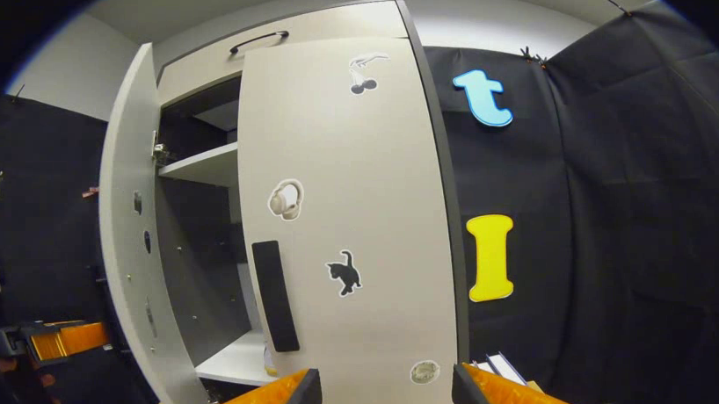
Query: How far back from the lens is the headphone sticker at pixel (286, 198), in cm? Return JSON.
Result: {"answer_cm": 35}
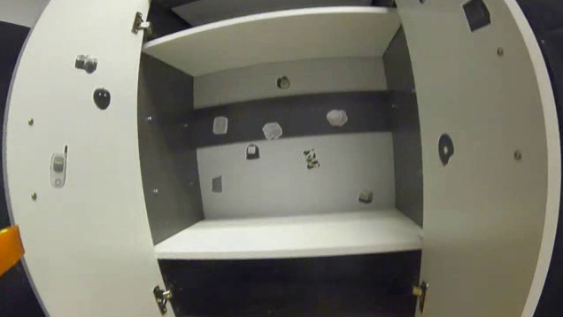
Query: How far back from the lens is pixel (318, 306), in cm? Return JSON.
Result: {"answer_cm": 51}
